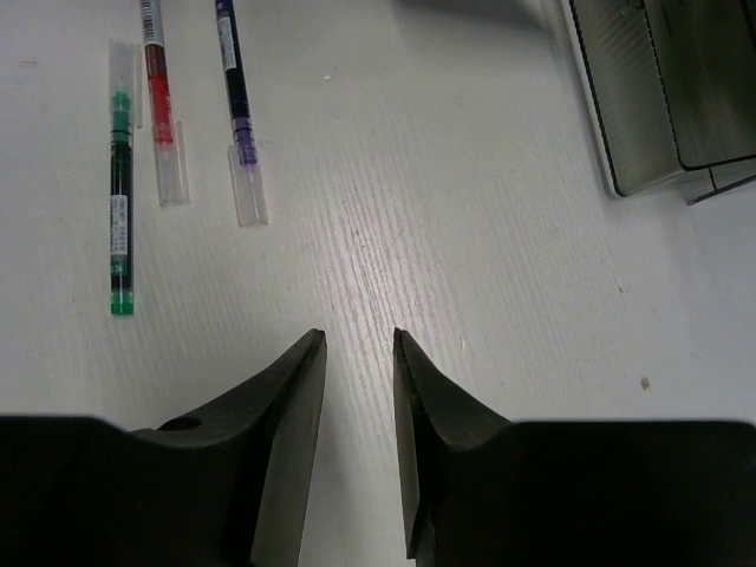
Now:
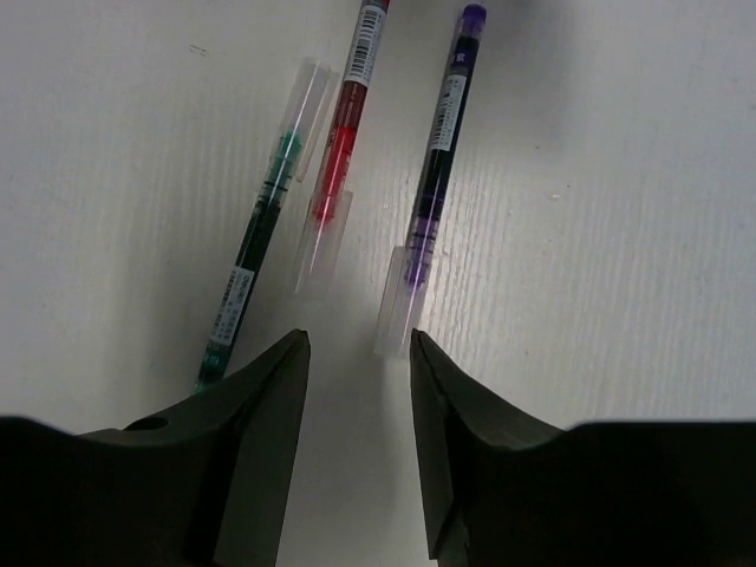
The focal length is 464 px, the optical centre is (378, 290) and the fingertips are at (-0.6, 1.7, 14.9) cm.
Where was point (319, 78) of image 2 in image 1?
[126, 52]
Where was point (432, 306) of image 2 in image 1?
[270, 180]
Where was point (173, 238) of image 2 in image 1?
[58, 199]
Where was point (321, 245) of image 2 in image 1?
[170, 161]
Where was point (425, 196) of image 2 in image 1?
[233, 102]
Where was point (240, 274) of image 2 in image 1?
[116, 200]
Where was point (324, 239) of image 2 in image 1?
[171, 157]
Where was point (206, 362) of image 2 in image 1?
[112, 272]
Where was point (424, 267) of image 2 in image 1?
[252, 150]
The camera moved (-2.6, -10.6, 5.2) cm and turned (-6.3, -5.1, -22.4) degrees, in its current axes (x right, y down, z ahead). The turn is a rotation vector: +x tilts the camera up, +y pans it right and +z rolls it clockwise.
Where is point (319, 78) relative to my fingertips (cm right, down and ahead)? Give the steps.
Same point in image 1: (126, 52)
Lens distortion: small
With the camera's turn undone = (126, 52) rotated by (6.3, 5.1, 22.4) degrees = (281, -81)
Shift in y = -81 − 78 = -159 px
Pixels from centre = -81 − 290 = -371 px
Depth = (focal length × move down − pixels from centre × move ahead) ÷ shift = (464 × (-10.6) − (-371) × 5.2) ÷ (-159) = (-4918.4 − (-1929.2)) ÷ (-159) = -2989.2 ÷ (-159) = 18.8 cm
Right of the camera = (x − centre x) × depth ÷ focal length = (319 − 378) × 18.8 ÷ 464 = -2.4 cm
Down from the camera = (y − centre y) × depth ÷ focal length = (78 − 290) × 18.8 ÷ 464 = -8.6 cm
From the fingertips = (right, down, depth) − fingertips = (-2.4, -8.6, 18.8) − (-0.6, 1.7, 14.9) = (-1.8, -10.3, 3.9) cm
Would the fingertips close on that exact spot? no
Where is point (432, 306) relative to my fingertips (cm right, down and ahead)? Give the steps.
Same point in image 1: (270, 180)
Lens distortion: small
With the camera's turn undone = (270, 180) rotated by (6.3, 5.1, 22.4) degrees = (370, 101)
Shift in y = 101 − 306 = -205 px
Pixels from centre = 101 − 290 = -189 px
Depth = (focal length × move down − pixels from centre × move ahead) ÷ shift = (464 × (-10.6) − (-189) × 5.2) ÷ (-205) = (-4918.4 − (-982.8)) ÷ (-205) = -3935.6 ÷ (-205) = 19.2 cm
Right of the camera = (x − centre x) × depth ÷ focal length = (432 − 378) × 19.2 ÷ 464 = 2.2 cm
Down from the camera = (y − centre y) × depth ÷ focal length = (306 − 290) × 19.2 ÷ 464 = 0.7 cm
From the fingertips = (right, down, depth) − fingertips = (2.2, 0.7, 19.2) − (-0.6, 1.7, 14.9) = (2.8, -1.0, 4.3) cm
Would the fingertips close on that exact spot? no
